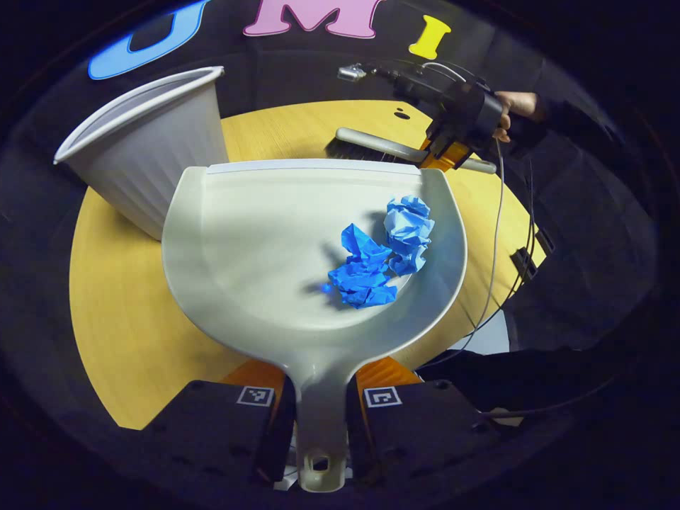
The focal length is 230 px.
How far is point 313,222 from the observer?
0.15m

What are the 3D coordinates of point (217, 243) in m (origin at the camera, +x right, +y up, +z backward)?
(-0.087, 0.010, -0.144)

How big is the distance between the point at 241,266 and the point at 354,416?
12.4 cm

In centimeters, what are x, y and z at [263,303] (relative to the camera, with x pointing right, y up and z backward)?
(-5.1, -3.7, -14.2)

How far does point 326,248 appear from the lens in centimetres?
15.4

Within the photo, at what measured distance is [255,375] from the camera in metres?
0.09

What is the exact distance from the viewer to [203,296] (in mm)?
121

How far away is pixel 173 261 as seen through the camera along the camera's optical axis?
112 mm

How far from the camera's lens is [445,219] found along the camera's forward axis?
0.497 ft

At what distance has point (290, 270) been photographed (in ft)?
0.49

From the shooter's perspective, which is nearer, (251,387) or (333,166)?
(251,387)

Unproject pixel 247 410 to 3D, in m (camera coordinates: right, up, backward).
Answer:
(-0.030, -0.061, -0.055)

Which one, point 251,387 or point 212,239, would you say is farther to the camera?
point 212,239

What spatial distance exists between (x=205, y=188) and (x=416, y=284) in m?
0.18

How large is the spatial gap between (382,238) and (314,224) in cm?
4.9

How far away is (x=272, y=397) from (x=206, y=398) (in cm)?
2.6

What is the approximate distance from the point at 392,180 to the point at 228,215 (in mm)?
126

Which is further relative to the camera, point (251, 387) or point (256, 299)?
point (256, 299)

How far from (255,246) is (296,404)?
0.12m

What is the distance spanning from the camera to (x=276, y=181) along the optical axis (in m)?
0.15

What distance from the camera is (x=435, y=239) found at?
0.507 ft
